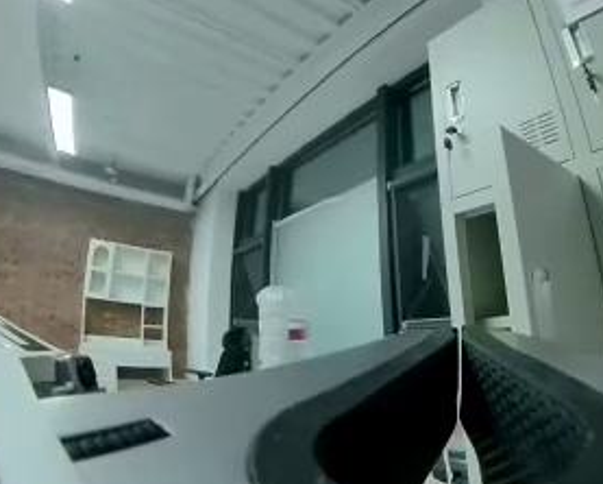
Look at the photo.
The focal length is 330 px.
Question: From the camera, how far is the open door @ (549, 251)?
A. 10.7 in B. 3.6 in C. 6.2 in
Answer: A

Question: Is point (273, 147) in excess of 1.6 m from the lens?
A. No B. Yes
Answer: B

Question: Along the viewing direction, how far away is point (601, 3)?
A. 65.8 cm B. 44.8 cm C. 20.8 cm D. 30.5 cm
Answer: D

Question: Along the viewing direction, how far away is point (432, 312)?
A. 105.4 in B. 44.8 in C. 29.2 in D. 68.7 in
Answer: D

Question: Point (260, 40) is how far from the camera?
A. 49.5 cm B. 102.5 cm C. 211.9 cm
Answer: C

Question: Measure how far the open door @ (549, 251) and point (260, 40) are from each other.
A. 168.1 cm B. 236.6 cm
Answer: B

